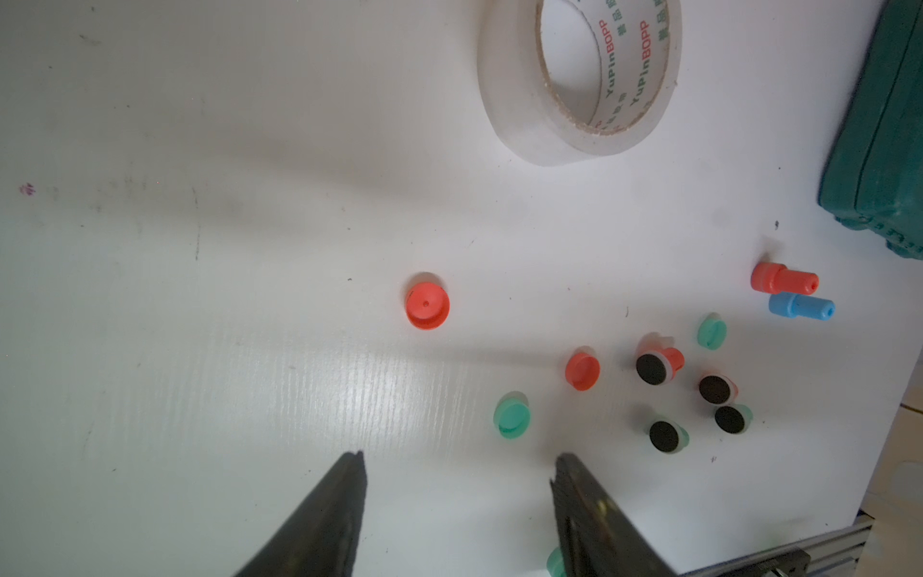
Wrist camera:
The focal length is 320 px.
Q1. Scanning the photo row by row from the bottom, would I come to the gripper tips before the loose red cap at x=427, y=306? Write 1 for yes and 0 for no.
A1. 1.

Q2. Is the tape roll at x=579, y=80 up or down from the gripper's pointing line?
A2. In the end effector's frame, the vertical direction toward the tape roll at x=579, y=80 is up.

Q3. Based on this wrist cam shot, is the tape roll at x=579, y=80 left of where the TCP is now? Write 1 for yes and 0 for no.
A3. 0

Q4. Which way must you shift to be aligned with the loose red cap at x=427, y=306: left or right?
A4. Should be left.

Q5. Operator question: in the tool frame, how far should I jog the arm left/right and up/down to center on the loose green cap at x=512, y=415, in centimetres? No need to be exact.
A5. Go 4 cm to the right and 9 cm down.

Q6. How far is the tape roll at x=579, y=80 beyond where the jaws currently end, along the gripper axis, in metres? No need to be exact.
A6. Something like 0.17 m.

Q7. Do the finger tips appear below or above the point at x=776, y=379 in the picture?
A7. In the picture, the finger tips are below the point at x=776, y=379.

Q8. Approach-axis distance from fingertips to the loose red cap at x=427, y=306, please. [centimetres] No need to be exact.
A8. 10 cm or so.

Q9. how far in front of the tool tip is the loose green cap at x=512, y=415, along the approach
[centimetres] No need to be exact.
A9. That'd be 11 cm.

